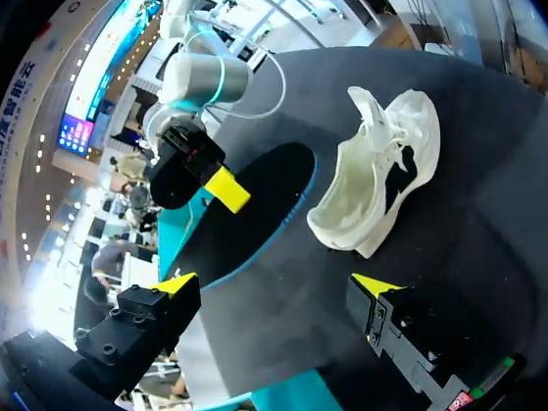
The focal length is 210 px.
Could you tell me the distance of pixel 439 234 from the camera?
21.9 centimetres

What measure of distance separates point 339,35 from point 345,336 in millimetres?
2629

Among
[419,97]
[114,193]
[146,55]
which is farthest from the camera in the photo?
[114,193]

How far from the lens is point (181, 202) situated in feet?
0.875

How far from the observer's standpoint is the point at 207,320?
1.860ft

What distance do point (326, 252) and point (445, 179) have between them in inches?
9.33

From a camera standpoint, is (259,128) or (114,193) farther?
(114,193)

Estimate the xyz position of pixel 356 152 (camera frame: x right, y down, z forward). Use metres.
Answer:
(0.110, -0.070, 0.256)

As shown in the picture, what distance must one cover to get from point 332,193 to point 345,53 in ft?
1.586

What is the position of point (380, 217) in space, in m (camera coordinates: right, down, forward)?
(0.136, 0.016, 0.241)

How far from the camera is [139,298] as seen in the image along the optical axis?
6.3 cm

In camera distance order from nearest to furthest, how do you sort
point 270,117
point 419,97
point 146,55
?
point 419,97 → point 270,117 → point 146,55

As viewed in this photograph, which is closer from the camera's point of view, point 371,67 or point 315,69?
point 371,67

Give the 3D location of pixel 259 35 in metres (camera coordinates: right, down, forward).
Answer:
(-0.351, -4.025, 3.716)

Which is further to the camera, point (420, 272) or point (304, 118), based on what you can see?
point (304, 118)

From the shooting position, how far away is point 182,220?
2.863 feet

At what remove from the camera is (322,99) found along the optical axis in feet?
1.584

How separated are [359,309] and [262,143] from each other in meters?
0.601

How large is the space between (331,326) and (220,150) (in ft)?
1.062

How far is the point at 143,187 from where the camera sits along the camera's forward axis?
8.048 ft

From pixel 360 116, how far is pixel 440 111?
0.574 ft

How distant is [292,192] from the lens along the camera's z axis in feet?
0.525

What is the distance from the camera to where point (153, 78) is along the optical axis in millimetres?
4809
